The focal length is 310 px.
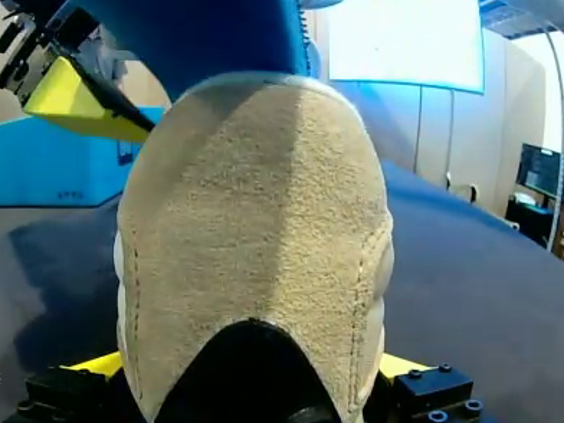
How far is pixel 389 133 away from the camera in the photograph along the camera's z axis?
2.114 m

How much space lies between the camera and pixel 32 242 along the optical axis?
24.2 cm

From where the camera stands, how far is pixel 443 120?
1.977 m

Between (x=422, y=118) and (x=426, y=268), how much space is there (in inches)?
83.87

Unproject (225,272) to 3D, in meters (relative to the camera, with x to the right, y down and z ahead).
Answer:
(-0.011, 0.012, 0.059)

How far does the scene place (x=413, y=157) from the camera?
83.17 inches

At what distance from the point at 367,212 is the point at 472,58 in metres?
1.856

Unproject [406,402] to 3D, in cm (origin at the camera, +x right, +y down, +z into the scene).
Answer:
(3.4, 4.9, 6.4)

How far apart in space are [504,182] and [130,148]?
103.57 inches

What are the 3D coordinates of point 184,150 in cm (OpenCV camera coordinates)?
(-2.0, -1.3, 6.0)

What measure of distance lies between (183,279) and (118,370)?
1.70 inches

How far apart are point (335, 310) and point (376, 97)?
2284 mm

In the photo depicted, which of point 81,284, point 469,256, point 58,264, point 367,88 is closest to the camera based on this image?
point 81,284

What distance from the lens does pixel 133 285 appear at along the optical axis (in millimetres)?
61

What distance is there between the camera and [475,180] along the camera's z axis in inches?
80.67

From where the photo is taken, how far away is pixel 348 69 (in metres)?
1.851

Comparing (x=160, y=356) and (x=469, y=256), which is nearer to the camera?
(x=160, y=356)

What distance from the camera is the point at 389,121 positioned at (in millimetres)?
2092

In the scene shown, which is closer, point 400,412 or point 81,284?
point 400,412

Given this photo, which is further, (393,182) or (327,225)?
(393,182)

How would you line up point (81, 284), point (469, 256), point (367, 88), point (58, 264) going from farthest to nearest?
1. point (367, 88)
2. point (469, 256)
3. point (58, 264)
4. point (81, 284)

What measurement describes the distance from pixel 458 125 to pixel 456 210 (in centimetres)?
192.5

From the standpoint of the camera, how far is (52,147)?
327mm
